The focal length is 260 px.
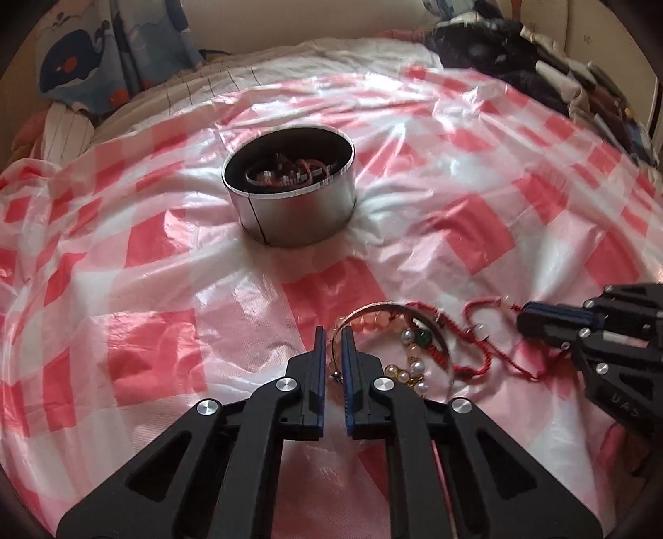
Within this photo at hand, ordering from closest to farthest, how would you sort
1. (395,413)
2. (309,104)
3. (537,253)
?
(395,413) < (537,253) < (309,104)

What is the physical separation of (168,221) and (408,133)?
25.7 cm

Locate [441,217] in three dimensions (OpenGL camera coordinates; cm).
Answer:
(8.1, 3.8, -16.9)

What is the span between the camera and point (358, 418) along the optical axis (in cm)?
6.8

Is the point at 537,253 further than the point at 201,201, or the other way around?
the point at 201,201

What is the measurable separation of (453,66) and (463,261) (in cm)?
72.0

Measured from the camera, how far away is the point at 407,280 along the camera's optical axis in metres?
0.151

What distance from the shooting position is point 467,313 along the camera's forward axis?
13.3 centimetres

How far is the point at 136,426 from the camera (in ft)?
0.263

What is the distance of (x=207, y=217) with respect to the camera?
0.618 feet

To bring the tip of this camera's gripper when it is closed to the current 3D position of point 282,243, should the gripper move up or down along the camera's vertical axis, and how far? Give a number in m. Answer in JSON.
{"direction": "up", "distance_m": 0.053}

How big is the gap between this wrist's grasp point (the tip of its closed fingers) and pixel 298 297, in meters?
0.033

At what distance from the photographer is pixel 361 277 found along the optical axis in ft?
0.516

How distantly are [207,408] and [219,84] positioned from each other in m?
0.649

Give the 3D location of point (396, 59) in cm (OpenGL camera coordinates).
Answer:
(19.9, 62.2, -54.6)

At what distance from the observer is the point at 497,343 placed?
12.0cm

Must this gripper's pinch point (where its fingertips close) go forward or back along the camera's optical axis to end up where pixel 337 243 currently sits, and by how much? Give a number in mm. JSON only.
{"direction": "forward", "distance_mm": 45}

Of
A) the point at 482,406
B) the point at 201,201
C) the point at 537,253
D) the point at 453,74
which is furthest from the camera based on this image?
the point at 453,74

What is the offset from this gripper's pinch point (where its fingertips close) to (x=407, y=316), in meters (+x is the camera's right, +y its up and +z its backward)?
(0.042, 0.010, -0.001)

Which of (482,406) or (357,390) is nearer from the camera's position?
(357,390)

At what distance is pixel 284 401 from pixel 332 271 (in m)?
0.099

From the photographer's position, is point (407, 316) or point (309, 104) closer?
point (407, 316)

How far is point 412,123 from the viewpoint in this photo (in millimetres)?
265

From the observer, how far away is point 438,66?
556 mm

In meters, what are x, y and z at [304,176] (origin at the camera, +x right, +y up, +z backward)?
(-0.017, 0.067, -0.174)

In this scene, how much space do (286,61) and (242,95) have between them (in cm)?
32.2

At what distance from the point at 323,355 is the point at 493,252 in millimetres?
135
